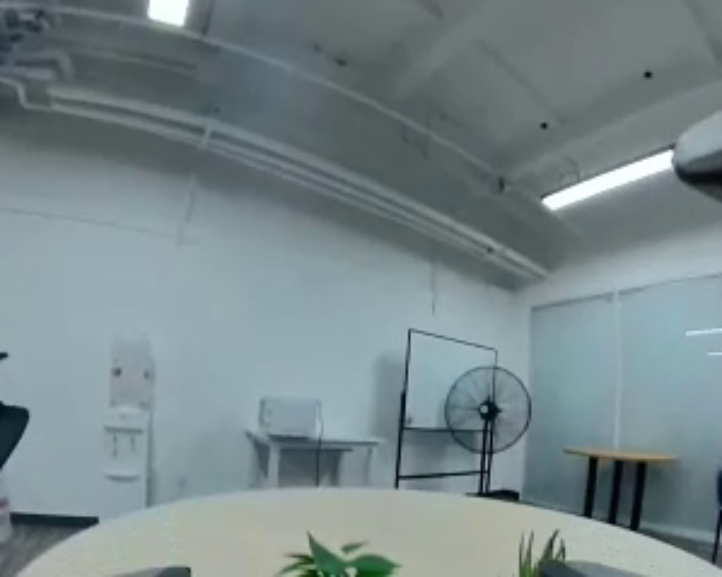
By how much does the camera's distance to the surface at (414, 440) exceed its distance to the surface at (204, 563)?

2.69 m

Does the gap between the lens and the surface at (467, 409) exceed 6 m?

no

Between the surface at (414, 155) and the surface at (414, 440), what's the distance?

2.67 m

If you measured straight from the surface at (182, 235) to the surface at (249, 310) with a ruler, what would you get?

0.74 m

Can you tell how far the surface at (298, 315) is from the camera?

2.90 m

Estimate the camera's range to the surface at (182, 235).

2.59 m

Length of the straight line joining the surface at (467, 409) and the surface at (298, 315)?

1.69 m

